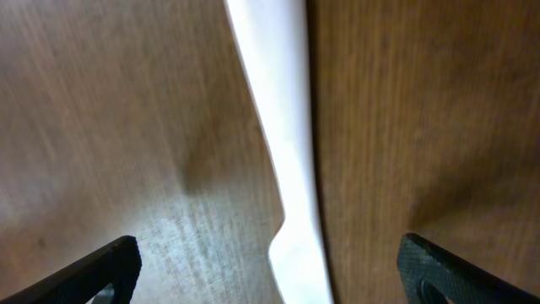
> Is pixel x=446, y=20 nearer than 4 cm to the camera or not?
No
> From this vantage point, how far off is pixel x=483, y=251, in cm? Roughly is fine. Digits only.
10
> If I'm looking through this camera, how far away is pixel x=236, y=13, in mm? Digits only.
84
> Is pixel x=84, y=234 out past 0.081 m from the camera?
Yes
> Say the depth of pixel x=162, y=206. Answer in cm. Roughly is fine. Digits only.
12
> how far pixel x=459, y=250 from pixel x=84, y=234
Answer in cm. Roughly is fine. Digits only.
16
